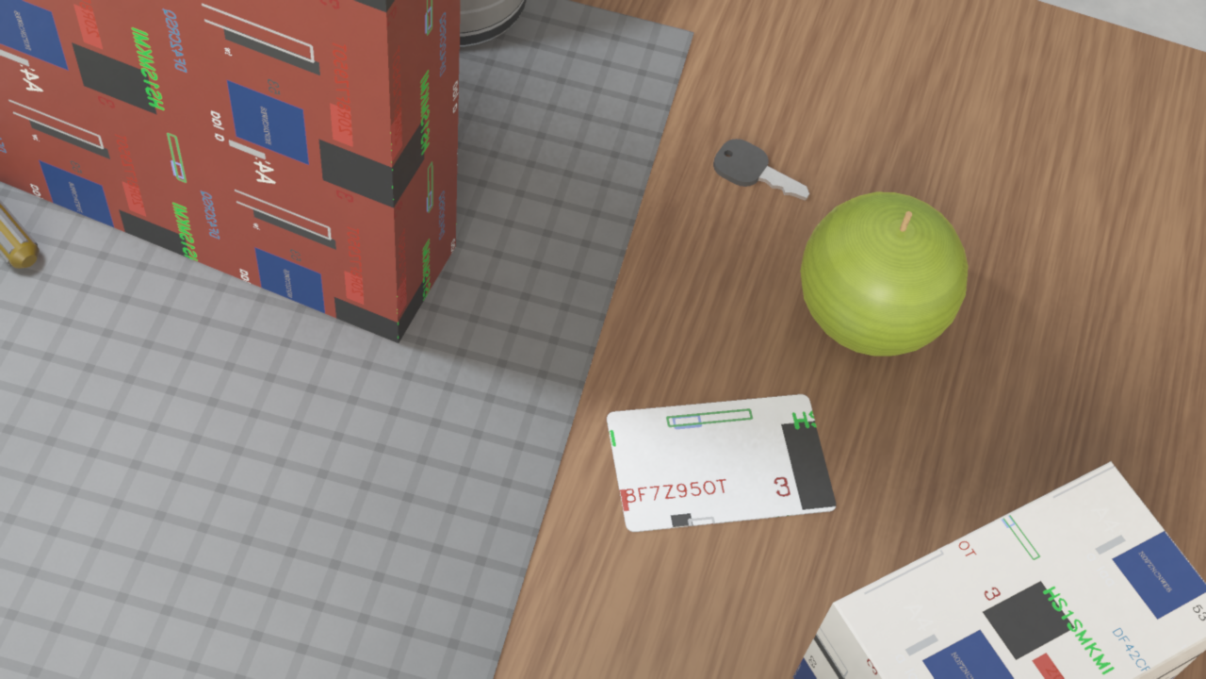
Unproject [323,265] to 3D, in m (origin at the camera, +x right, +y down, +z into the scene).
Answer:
(-0.111, -0.029, 0.620)

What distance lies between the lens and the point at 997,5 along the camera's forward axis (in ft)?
2.586

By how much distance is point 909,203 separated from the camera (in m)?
0.636

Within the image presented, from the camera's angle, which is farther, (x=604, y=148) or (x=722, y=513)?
(x=604, y=148)

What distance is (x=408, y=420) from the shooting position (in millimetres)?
629

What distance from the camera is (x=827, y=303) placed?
63.3 centimetres

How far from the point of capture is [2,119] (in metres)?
0.629

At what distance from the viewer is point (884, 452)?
642 millimetres

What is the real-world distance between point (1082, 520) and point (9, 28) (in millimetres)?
428

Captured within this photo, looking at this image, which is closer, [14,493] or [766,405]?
[14,493]

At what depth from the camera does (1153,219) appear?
2.369 feet

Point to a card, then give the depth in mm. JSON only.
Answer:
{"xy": [719, 462], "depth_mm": 632}

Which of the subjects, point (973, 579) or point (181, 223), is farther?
point (181, 223)

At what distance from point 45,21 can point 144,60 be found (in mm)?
40

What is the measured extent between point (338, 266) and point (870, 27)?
0.310 meters

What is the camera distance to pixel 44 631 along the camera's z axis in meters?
0.568

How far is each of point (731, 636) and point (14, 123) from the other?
0.351 meters

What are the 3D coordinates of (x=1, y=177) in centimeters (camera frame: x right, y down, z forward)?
(-25.8, -6.9, 66.9)
